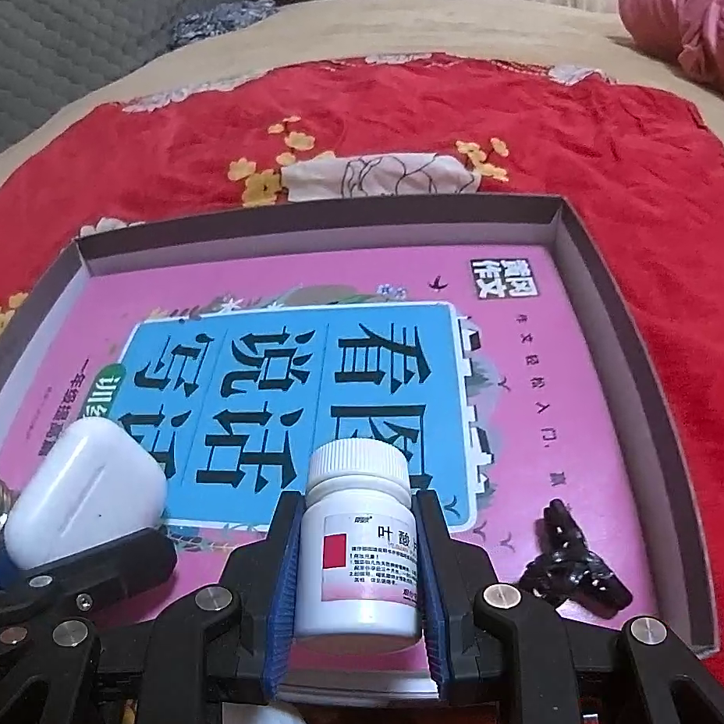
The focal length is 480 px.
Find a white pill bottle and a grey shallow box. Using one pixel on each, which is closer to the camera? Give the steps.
White pill bottle: at (360, 534), depth ≈ 9.5 cm
Grey shallow box: at (416, 221), depth ≈ 25.1 cm
Depths: 9.5 < 25.1
Closer to the camera: white pill bottle
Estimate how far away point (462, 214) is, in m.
0.246
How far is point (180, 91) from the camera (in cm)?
55.1
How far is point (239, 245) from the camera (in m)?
0.266
